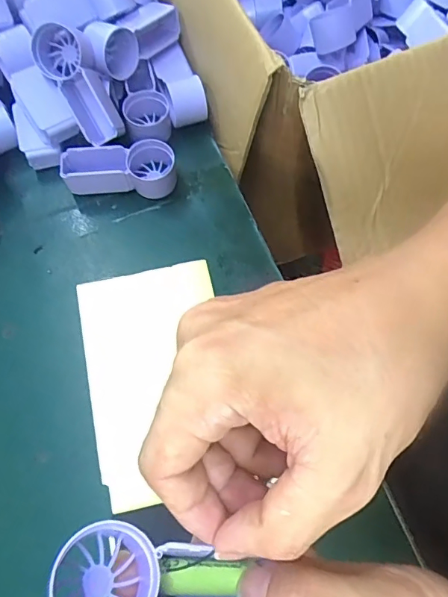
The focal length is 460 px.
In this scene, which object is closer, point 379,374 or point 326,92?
point 379,374

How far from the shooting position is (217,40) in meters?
0.369

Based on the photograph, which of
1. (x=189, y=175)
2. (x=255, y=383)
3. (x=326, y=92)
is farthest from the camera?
(x=189, y=175)

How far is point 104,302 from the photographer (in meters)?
0.370

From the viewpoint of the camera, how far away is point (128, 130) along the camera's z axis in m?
0.401

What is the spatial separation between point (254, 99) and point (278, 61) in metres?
0.038

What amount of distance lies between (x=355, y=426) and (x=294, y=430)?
0.020 m

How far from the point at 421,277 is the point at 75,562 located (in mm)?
179

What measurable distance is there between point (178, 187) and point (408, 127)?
19.2cm

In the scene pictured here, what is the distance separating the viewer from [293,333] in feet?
0.492

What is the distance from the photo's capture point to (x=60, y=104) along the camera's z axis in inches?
14.63

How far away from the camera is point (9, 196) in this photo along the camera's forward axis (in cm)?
40.6

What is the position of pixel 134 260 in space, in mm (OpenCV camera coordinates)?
(-75, -32, 389)

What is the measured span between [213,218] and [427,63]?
0.193 meters

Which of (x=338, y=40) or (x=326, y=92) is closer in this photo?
(x=326, y=92)

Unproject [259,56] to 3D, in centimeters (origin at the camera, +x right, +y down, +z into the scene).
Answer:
(2.5, -16.9, 32.3)

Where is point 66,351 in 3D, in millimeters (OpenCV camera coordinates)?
(-122, 41, 356)

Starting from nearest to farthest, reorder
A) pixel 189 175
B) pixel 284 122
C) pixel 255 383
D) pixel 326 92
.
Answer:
1. pixel 255 383
2. pixel 326 92
3. pixel 284 122
4. pixel 189 175

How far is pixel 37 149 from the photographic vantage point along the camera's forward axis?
39.2 centimetres

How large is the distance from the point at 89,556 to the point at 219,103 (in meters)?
0.355

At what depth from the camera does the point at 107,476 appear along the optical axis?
12.74 inches

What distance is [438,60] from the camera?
323mm

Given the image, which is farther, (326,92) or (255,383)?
(326,92)
